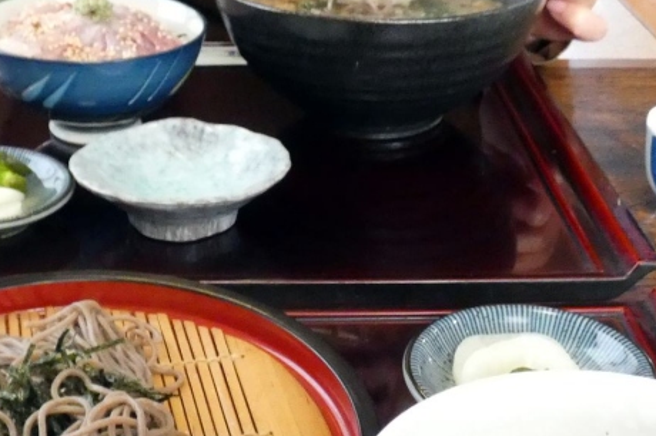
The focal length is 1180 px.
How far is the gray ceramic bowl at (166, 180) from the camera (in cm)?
58.7
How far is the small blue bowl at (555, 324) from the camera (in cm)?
48.8
